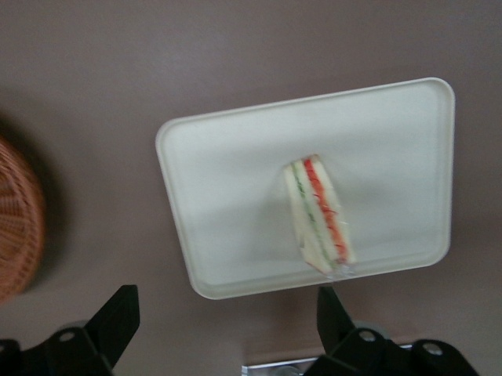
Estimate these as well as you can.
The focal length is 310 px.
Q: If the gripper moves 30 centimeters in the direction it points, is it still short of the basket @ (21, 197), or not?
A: No.
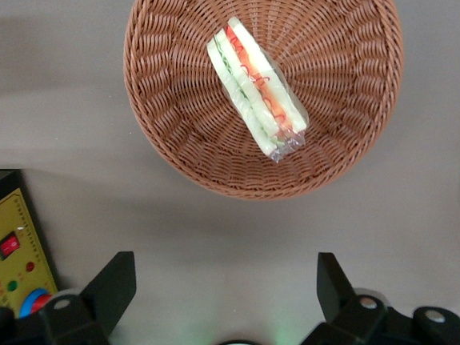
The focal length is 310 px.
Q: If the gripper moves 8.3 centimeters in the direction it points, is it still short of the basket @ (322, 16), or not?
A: Yes.
